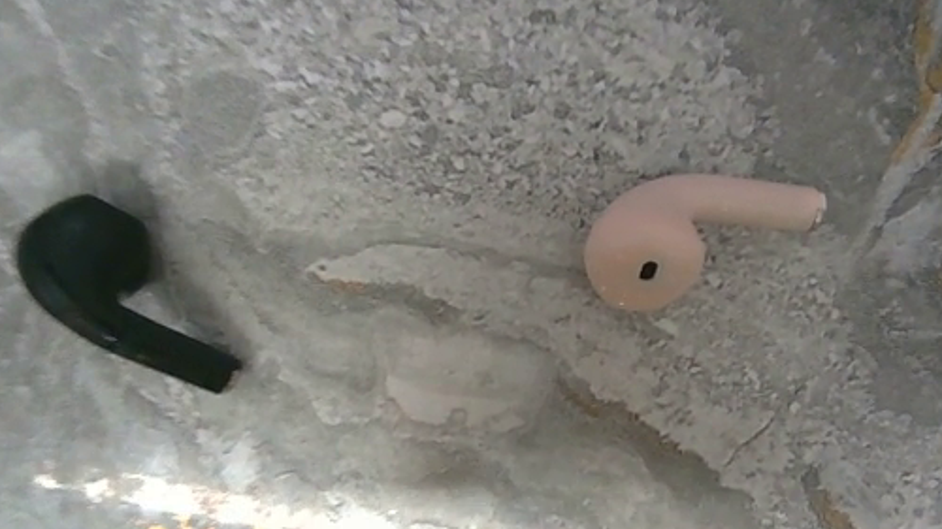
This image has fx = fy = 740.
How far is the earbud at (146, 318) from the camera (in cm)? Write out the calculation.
Real size ≈ 3.2 cm
Endpoints: (42, 214), (218, 390)
Apparent size = √((218 − 42)² + (390 − 214)²) = 249 px
Depth = focal length × real size / apparent size = 740 × 3.2 / 249 = 9.5 cm
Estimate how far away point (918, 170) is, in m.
0.101
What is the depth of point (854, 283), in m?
0.106
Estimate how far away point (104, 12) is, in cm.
9.6
